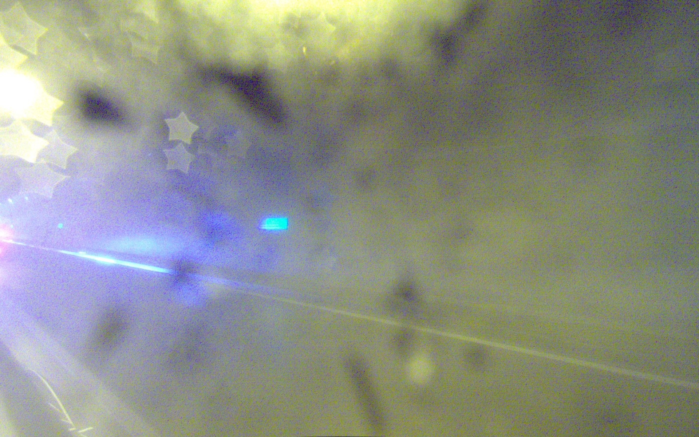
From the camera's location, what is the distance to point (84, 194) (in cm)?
2182

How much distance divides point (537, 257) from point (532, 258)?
0.26 feet

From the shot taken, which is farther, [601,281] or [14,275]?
[14,275]

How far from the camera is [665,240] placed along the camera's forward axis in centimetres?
457

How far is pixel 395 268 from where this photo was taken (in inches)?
280

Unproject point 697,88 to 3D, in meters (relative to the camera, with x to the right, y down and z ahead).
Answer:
(4.25, -1.50, 4.37)

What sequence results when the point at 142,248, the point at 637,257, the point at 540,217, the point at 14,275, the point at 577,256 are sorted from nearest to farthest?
the point at 637,257 → the point at 577,256 → the point at 540,217 → the point at 14,275 → the point at 142,248

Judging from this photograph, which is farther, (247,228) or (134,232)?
(134,232)

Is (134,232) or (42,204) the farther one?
(42,204)

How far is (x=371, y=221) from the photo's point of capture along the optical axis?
7676mm

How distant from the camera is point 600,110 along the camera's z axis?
4996 mm

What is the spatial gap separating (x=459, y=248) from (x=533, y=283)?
1.30m

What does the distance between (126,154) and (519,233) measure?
53.0ft

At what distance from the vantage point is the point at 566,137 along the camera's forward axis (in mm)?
5305

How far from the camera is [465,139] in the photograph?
630 centimetres

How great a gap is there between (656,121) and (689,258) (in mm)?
1699

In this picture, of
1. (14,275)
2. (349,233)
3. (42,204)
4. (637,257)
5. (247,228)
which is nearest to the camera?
(637,257)

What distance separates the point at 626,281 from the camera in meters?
4.73

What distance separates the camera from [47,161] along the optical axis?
63.5ft

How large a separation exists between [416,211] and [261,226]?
195 inches

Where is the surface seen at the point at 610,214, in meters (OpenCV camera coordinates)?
(3.64, -0.04, 4.97)

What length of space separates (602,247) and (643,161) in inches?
47.0

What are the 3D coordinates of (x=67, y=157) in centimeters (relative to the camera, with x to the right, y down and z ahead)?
(-1305, -275, 1712)
